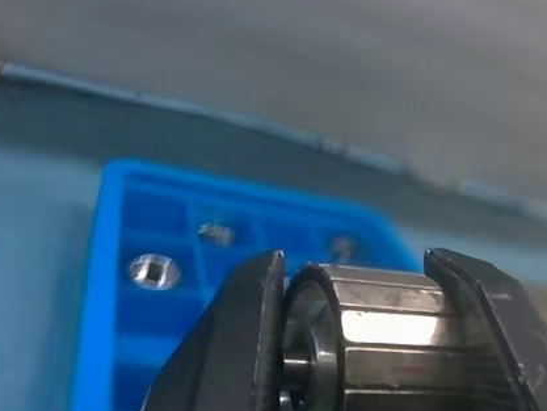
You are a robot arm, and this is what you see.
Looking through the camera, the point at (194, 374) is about 6 cm away.
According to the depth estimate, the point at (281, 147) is 65 cm from the camera.
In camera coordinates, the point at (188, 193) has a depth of 39 cm.
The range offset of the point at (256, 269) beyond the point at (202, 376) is 2 cm.
